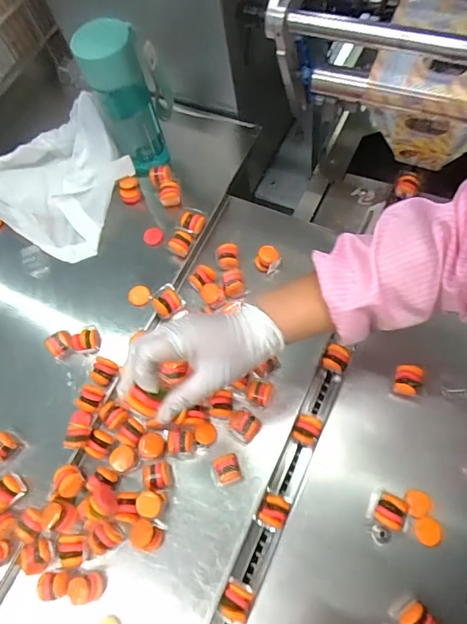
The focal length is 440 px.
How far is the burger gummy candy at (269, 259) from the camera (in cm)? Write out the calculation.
Opposite edges: (267, 244), (267, 274)
Actual size ≈ 4.3 cm
Size in the image = 274 − 244 = 30 px
Depth = focal length × actual size ÷ size in the image = 440 × 4.3 ÷ 30 = 63.1 cm
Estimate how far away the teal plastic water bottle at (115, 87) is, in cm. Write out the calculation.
Opposite edges: (95, 18), (166, 164)
Actual size ≈ 23.1 cm
Size in the image = √((166 − 95)² + (164 − 18)²) = 162 px
Depth = focal length × actual size ÷ size in the image = 440 × 23.1 ÷ 162 = 62.7 cm
